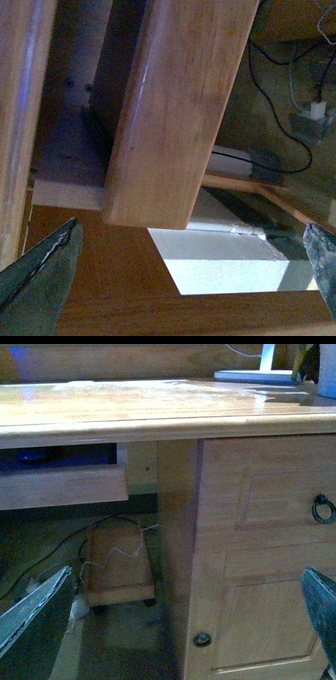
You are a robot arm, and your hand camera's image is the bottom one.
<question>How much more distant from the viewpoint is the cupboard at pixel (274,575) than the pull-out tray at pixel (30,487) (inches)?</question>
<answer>7.1</answer>
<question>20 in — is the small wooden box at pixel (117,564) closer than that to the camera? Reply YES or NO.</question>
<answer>NO</answer>
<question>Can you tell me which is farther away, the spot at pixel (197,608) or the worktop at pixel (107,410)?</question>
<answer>spot at pixel (197,608)</answer>
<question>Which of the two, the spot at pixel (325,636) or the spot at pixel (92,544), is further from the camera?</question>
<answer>spot at pixel (92,544)</answer>
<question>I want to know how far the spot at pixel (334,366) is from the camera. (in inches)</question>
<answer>17.6</answer>
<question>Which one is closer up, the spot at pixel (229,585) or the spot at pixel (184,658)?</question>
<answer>spot at pixel (229,585)</answer>
